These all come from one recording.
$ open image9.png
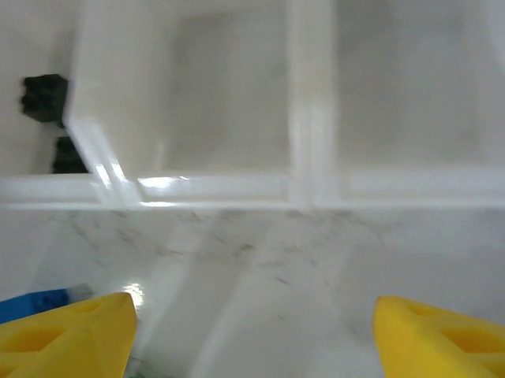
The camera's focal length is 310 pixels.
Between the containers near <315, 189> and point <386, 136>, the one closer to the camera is the containers near <315, 189>.
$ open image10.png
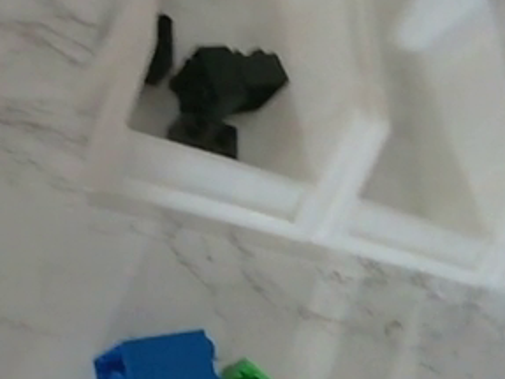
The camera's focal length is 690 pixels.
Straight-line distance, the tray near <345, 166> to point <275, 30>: 11.7 centimeters.
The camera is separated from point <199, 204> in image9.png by 19.4 centimeters.
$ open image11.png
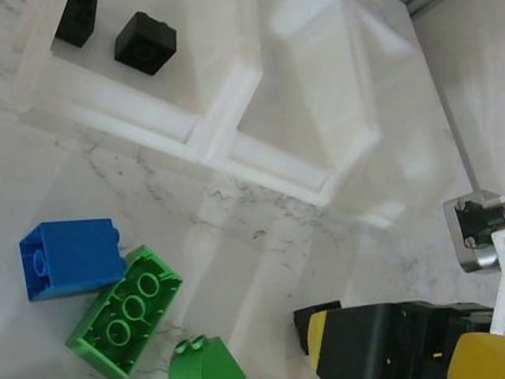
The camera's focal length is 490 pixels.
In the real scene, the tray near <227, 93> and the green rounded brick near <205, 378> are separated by 16.3 centimeters, point to point.
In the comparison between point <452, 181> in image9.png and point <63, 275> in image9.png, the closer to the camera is point <452, 181> in image9.png.
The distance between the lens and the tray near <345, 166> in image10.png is 33.0 centimeters.
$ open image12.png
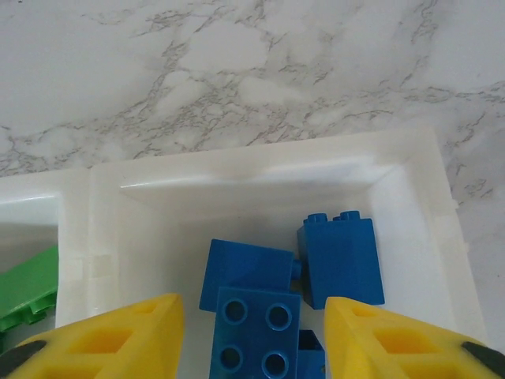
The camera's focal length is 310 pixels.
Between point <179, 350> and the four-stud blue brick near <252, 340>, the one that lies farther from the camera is the four-stud blue brick near <252, 340>.
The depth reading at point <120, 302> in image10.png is 30.3 centimeters.
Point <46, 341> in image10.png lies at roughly 27.8 centimeters from the camera.
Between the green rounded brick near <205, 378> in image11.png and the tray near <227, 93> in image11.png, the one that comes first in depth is the green rounded brick.
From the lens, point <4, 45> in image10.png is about 32.6 centimeters away.
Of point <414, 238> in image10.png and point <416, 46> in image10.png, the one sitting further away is point <416, 46> in image10.png.
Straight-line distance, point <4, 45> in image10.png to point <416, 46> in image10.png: 27.7 centimeters.
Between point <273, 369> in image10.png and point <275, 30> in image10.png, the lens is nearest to point <273, 369> in image10.png.
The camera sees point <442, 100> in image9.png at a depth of 20.9 centimeters.
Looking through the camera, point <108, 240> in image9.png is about 23.3 centimeters away.
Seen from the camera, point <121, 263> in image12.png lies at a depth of 10.2 centimeters.
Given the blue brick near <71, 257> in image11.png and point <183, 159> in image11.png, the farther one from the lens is point <183, 159> in image11.png.
